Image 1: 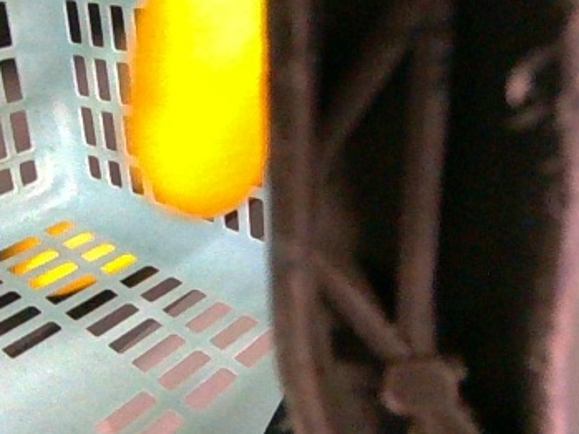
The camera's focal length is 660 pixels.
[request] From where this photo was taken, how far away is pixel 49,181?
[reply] Pixel 49,181 sits about 0.353 meters away.
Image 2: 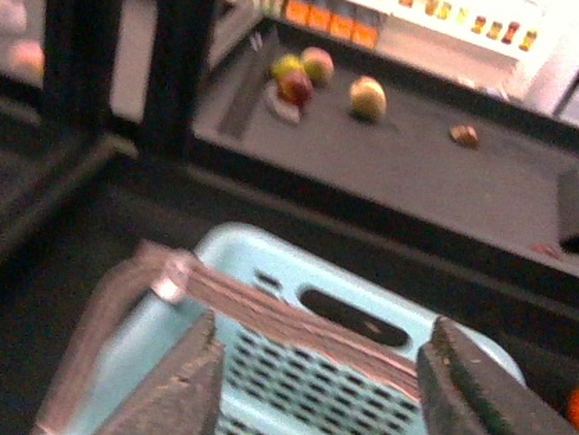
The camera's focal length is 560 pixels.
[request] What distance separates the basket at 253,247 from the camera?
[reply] Approximately 0.511 meters.
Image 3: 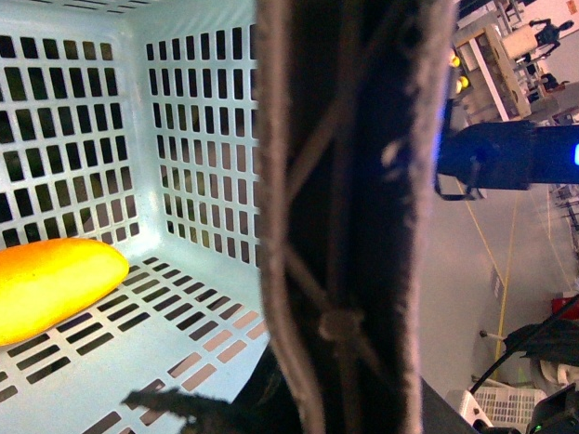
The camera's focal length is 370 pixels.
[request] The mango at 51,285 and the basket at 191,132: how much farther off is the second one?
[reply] 0.053 meters behind.
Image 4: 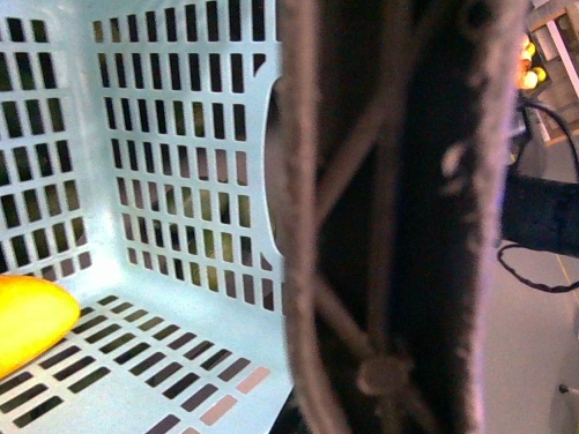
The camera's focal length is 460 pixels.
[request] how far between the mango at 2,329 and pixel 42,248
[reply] About 0.073 meters apart.
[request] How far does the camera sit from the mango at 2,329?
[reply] It's about 0.254 meters away.
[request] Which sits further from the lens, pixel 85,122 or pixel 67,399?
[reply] pixel 85,122
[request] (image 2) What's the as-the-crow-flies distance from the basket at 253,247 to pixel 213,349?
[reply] Straight line: 0.416 meters.
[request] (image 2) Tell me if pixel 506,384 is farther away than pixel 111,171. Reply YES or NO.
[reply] NO
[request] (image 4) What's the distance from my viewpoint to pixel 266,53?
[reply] Somewhere near 0.254 meters.
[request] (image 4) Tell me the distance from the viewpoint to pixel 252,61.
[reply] Somewhere near 0.260 meters.
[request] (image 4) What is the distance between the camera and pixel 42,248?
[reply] Looks like 0.315 meters.
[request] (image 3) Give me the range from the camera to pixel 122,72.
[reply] Around 0.304 meters.
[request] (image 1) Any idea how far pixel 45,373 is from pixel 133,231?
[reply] I get 0.089 meters.
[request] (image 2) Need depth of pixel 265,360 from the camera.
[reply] The depth is 0.557 meters.
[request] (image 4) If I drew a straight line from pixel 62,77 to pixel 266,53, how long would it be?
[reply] That's roughly 0.147 meters.
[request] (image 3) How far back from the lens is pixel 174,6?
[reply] Close to 0.270 meters.
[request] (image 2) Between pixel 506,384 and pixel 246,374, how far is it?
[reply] Roughly 0.517 meters.
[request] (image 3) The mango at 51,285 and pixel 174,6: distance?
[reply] roughly 0.214 meters
